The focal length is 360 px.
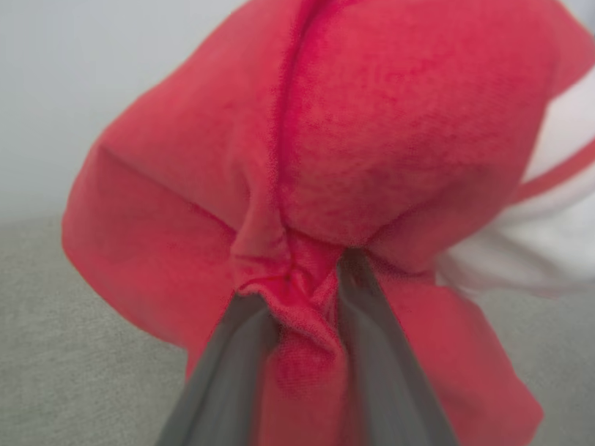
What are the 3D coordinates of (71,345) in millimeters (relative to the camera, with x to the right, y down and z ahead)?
(-142, 77, 231)

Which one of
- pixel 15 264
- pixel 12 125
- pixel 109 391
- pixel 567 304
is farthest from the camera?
pixel 12 125

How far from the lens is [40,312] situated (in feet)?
0.814

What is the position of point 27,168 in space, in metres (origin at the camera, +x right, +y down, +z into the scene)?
(-0.344, -0.069, 0.468)

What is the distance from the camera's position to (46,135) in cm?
45.7

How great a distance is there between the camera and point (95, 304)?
0.852 feet

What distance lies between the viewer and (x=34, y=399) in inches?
7.91

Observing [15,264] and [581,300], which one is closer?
[15,264]

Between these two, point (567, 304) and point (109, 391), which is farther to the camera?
point (567, 304)

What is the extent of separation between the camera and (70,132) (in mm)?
467

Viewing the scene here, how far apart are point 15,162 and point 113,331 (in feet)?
1.143

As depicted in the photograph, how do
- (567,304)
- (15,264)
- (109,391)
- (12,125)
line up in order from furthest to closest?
1. (12,125)
2. (567,304)
3. (15,264)
4. (109,391)

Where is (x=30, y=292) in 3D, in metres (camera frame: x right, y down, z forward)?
(-0.190, 0.049, 0.261)

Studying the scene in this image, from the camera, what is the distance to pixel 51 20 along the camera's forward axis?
1.297ft

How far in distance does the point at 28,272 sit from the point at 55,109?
25.9cm

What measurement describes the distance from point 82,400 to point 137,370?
31 mm

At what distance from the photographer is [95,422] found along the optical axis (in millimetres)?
196

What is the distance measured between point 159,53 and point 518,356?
0.518 metres

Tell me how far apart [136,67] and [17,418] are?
40.5cm

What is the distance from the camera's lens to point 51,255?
0.983 ft

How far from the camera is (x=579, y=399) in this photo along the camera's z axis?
10.23 inches

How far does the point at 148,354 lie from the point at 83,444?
0.191ft
